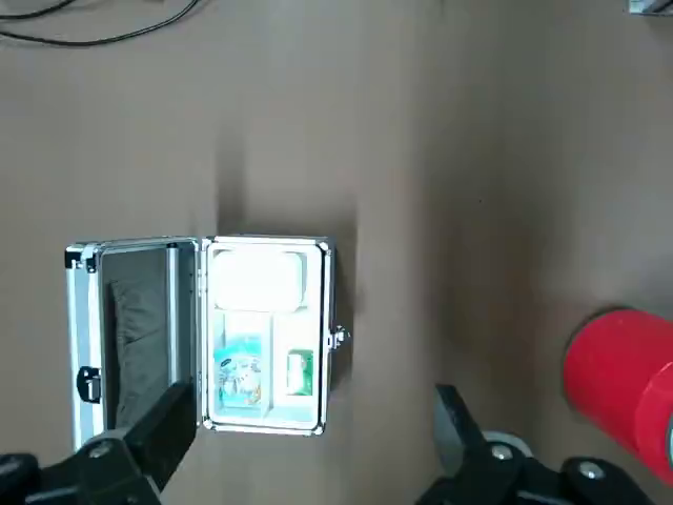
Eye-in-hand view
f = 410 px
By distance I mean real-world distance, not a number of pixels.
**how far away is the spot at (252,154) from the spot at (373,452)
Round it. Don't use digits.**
Fifty centimetres

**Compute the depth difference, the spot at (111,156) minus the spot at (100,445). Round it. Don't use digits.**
Fifty-three centimetres

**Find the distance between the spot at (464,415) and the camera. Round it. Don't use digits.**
Eleven centimetres

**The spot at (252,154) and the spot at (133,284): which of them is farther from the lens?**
The spot at (252,154)

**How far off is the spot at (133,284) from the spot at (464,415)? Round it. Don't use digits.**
Forty-one centimetres

